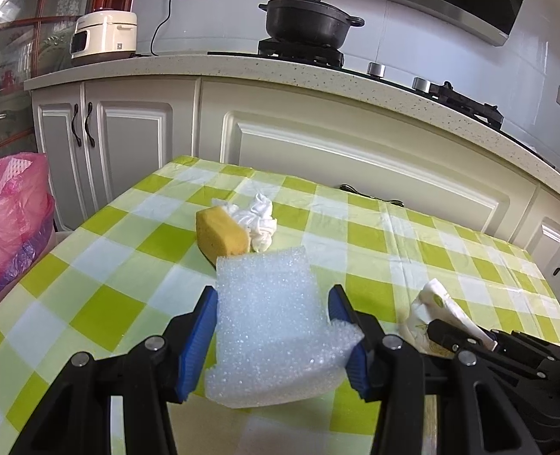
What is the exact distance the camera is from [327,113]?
419 mm

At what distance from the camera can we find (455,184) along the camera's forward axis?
419 millimetres

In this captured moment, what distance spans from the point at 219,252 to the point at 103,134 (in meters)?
0.583

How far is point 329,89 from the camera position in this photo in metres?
0.373

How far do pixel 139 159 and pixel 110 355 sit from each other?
1.729ft

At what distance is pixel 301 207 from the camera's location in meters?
0.380

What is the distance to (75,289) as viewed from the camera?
19.3cm

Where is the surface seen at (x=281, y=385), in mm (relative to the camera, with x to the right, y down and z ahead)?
(1, 59, 87)

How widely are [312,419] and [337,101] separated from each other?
0.432 metres

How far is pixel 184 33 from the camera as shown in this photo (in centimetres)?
85.1

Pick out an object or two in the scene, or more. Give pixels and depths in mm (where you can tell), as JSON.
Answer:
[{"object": "table", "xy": [116, 313], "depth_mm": 187}, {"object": "speckled countertop", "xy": [232, 66], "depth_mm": 385}, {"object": "black pot", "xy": [309, 23], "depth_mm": 489}, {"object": "cream rice cooker", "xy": [105, 34], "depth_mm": 593}, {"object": "red-framed glass cabinet", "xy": [13, 51]}, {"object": "gas hob", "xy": [301, 54], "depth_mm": 538}]

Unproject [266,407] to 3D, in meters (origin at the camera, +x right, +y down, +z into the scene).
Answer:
(-0.009, 0.122, 0.151)

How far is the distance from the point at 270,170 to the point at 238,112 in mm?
127

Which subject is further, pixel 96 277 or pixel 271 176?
pixel 271 176

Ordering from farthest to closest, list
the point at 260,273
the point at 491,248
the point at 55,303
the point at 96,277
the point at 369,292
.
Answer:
1. the point at 491,248
2. the point at 369,292
3. the point at 96,277
4. the point at 55,303
5. the point at 260,273

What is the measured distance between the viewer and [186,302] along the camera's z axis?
0.214 meters

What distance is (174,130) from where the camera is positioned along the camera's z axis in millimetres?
504

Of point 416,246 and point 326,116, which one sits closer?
point 416,246
